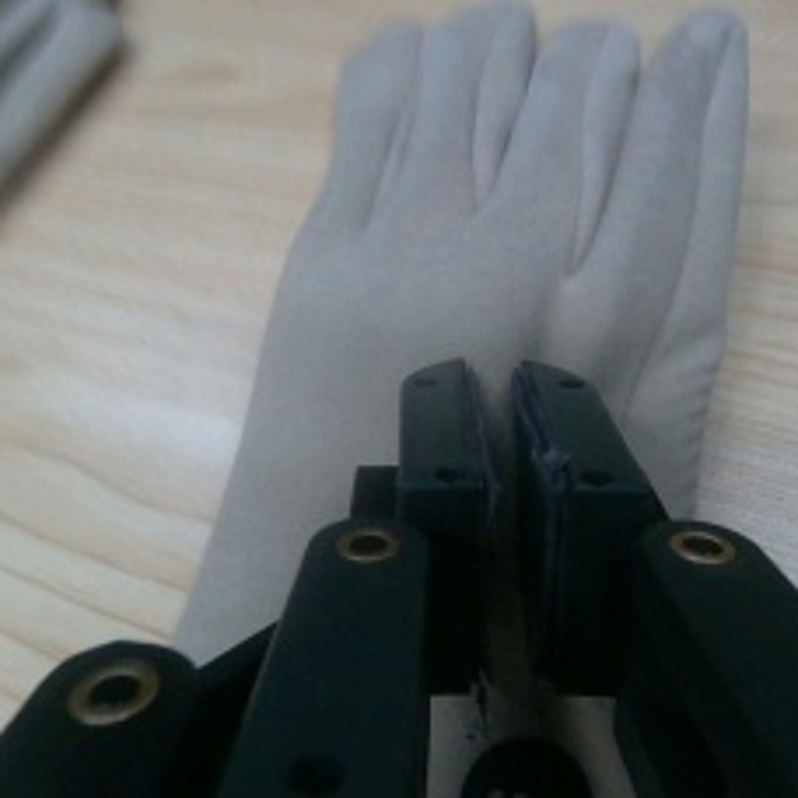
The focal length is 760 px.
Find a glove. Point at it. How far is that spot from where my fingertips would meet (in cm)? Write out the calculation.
Where the fingertips would meet: at (475, 439), depth ≈ 11.2 cm
Glove: at (516, 236), depth ≈ 14.4 cm
Ahead = object depth - fingertip depth = 14.4 - 11.2 = 3.2 cm
Right of the fingertips ≈ 1.0 cm
Down from the fingertips ≈ -3.6 cm
Distance = sqrt(ahead^2 + right^2 + down^2) = sqrt(3.2^2 + 1.0^2 + (-3.6)^2) = 4.9 cm
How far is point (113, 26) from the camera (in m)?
0.197
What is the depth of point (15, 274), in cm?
16.5
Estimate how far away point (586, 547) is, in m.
0.076
